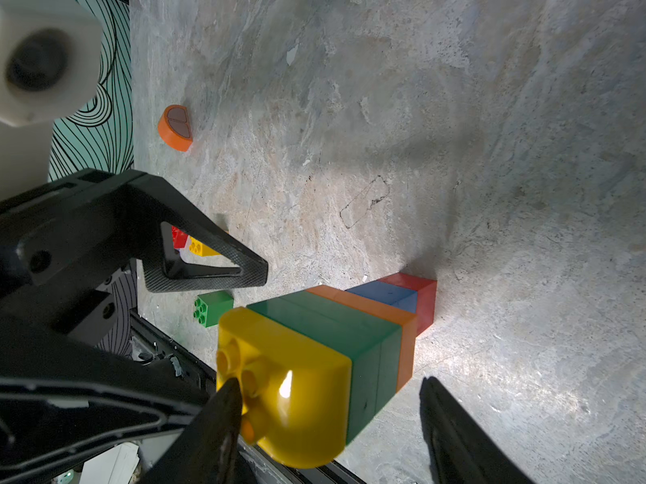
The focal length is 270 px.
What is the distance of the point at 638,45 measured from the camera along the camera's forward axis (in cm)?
13.6

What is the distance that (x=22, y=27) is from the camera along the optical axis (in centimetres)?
7.2

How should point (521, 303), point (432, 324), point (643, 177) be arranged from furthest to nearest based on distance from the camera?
1. point (432, 324)
2. point (521, 303)
3. point (643, 177)

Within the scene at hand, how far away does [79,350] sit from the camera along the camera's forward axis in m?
0.08

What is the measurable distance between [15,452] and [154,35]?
68.3 centimetres

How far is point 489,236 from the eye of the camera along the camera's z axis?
183mm

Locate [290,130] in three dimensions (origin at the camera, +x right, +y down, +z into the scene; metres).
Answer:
(-0.036, -0.116, 0.303)

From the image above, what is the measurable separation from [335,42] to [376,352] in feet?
0.88

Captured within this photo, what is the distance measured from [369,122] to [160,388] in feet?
0.75

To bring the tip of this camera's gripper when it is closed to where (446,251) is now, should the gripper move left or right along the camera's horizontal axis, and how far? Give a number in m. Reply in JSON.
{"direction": "right", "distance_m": 0.090}

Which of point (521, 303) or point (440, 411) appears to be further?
point (521, 303)

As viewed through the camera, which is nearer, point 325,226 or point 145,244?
point 145,244

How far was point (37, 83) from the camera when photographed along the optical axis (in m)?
0.08

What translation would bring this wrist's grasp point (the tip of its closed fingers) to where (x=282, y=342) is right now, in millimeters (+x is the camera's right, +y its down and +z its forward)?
(-17, -16, 4)

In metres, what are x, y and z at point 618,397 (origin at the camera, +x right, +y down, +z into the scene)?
(0.161, 0.079, 0.147)

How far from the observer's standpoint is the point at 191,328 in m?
0.48

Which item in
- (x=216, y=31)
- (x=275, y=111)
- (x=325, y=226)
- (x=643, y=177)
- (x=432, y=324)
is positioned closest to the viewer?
(x=643, y=177)

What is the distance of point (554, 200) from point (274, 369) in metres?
0.18

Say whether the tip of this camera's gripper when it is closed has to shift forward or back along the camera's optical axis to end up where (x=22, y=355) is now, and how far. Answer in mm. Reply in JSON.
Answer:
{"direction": "back", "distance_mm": 21}

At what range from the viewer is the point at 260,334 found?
103 millimetres

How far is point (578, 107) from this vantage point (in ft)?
0.50

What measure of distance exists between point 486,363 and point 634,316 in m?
0.08

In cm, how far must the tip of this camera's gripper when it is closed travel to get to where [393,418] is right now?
17.7

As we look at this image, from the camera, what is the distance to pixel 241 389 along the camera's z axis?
94mm

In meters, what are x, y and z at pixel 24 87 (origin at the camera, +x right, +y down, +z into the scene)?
(-0.088, -0.042, 0.081)

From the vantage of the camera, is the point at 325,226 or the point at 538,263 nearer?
the point at 538,263

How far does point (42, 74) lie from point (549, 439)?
289mm
